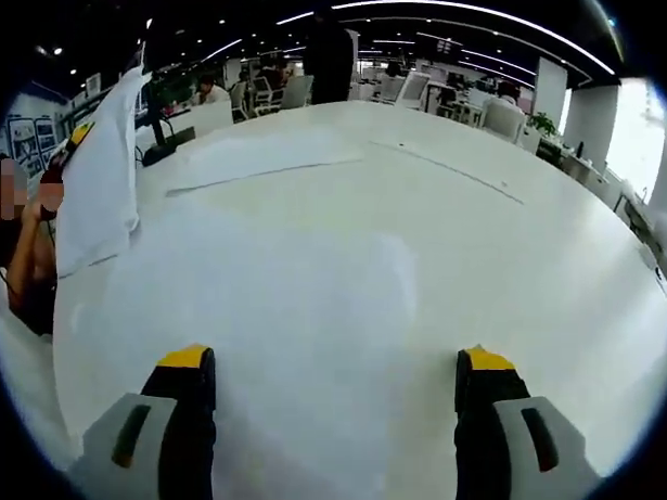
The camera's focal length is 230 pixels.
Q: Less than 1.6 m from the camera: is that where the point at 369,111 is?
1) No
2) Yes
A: 2
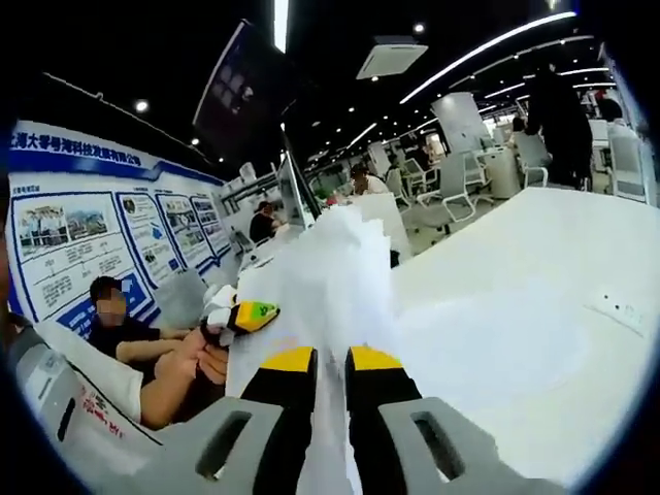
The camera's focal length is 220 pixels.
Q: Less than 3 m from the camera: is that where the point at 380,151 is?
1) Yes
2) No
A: 2
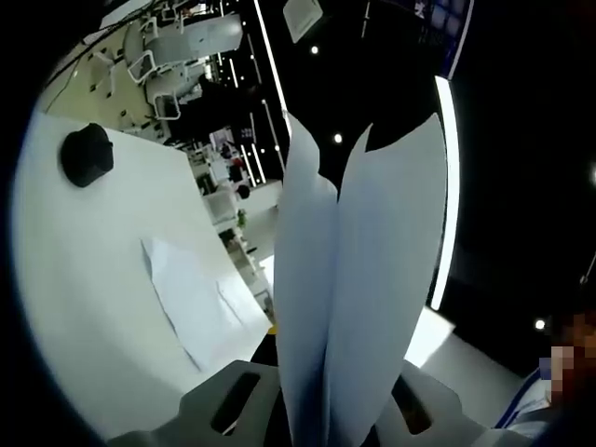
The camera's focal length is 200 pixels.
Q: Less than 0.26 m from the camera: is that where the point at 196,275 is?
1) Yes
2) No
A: 2
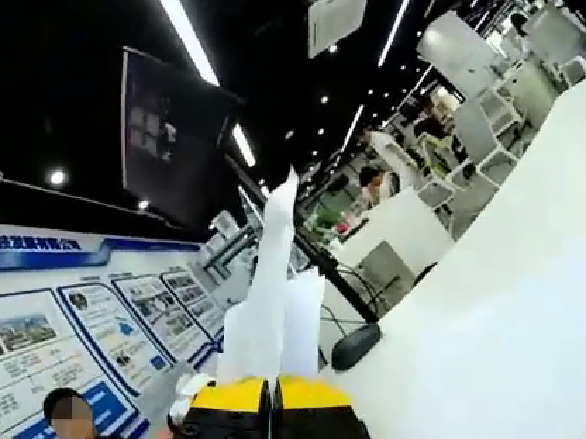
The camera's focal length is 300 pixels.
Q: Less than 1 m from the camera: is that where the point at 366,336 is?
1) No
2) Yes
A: 2
